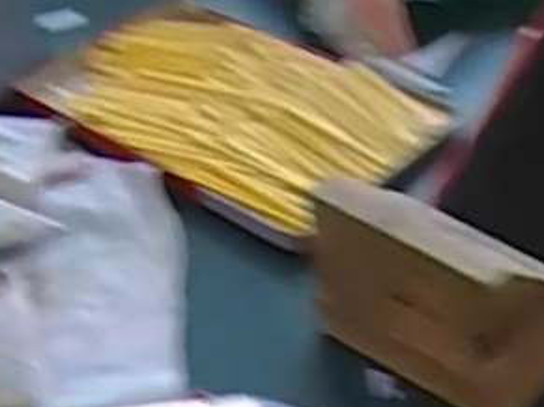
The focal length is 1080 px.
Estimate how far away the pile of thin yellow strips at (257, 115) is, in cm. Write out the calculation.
Edge pixels: (100, 35), (387, 182)
Physical span ≈ 15.7 cm
Apparent span = √((387 − 100)² + (182 − 35)²) = 322 px
Distance = focal length × physical span ÷ apparent span = 1080 × 15.7 ÷ 322 = 52.7 cm
